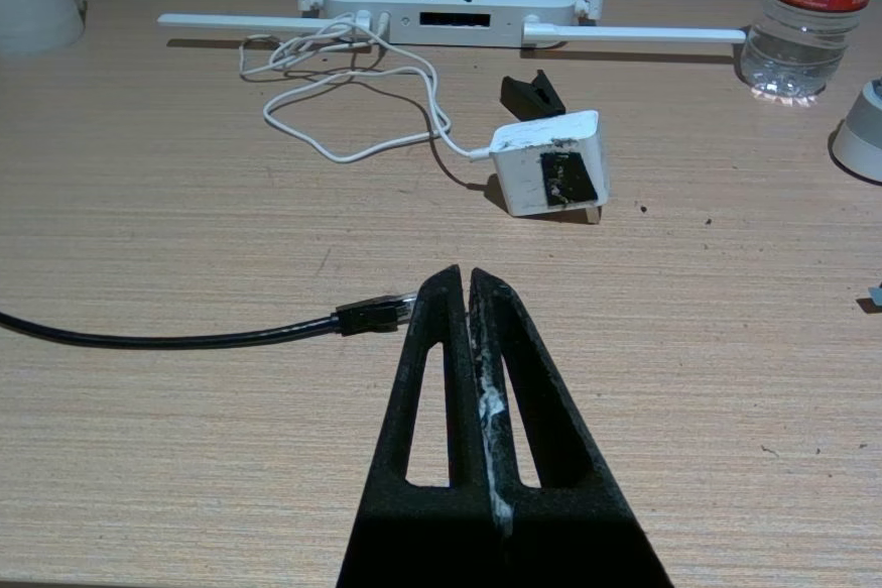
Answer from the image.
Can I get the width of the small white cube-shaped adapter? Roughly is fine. 6 cm.
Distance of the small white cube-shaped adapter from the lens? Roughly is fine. 36 cm.
